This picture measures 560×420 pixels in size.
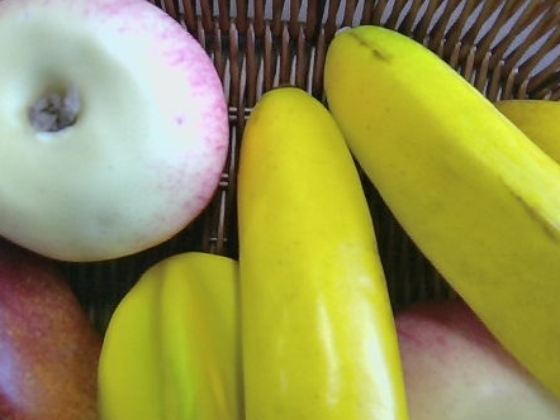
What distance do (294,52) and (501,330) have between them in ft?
0.385

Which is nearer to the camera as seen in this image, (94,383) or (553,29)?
(94,383)

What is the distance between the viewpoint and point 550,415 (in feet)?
0.513

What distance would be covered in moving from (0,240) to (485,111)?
138 millimetres

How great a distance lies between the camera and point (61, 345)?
17.0 cm

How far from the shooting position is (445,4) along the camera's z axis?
0.665ft

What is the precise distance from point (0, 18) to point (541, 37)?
17.2 centimetres

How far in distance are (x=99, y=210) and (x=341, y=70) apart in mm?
84

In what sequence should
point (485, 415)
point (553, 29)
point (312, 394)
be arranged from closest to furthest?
point (312, 394) → point (485, 415) → point (553, 29)

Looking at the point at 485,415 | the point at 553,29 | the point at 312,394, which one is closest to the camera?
the point at 312,394

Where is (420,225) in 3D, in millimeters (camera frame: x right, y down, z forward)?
(38, 4, 161)

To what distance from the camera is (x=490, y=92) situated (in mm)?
219

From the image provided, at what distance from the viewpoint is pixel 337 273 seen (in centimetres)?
14.5

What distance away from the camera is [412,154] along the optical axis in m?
0.158

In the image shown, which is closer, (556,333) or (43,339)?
(556,333)

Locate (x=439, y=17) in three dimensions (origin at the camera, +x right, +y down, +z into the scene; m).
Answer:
(0.055, -0.067, 0.208)

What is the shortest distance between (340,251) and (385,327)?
0.85 inches

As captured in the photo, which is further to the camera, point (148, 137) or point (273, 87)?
point (273, 87)

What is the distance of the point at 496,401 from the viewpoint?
0.518 ft

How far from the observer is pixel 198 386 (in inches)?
5.97

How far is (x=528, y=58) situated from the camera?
21.3 centimetres

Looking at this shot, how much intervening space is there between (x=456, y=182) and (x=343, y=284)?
0.039 meters

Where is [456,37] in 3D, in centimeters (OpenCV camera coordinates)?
(6.2, -6.1, 21.0)
